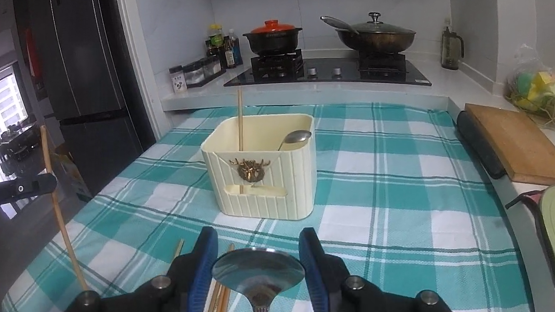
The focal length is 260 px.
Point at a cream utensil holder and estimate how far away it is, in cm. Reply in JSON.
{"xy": [278, 182], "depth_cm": 35.4}
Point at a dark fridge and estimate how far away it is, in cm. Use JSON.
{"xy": [86, 65], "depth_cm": 93.4}
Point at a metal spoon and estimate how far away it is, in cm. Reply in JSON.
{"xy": [299, 135], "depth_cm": 35.7}
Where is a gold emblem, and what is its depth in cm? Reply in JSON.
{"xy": [251, 171], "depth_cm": 35.3}
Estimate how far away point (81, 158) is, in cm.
138.6
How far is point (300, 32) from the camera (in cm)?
116.5
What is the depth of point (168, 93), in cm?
99.1
